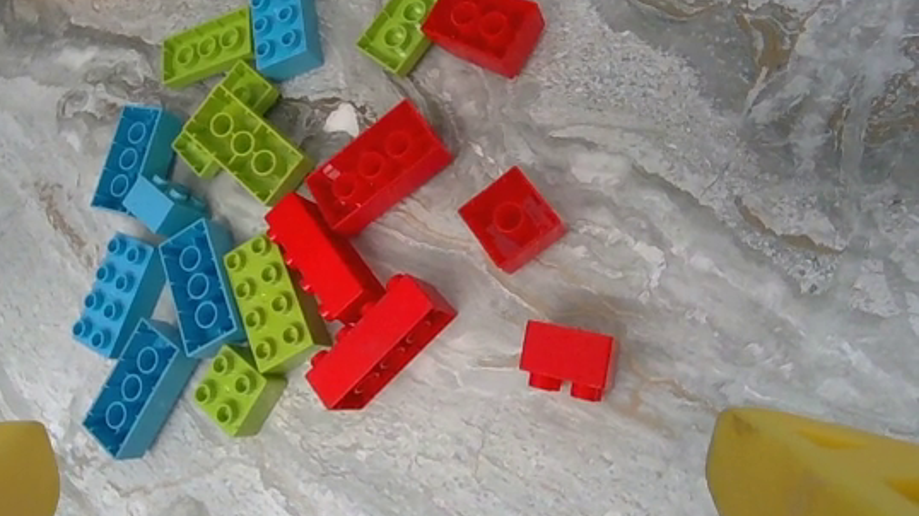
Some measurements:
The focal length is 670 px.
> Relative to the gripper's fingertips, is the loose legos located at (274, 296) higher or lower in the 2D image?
Higher.
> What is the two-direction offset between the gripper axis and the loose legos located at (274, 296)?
4.8 centimeters left; 10.6 centimeters down.
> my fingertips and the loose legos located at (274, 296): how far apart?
22.7 centimeters.
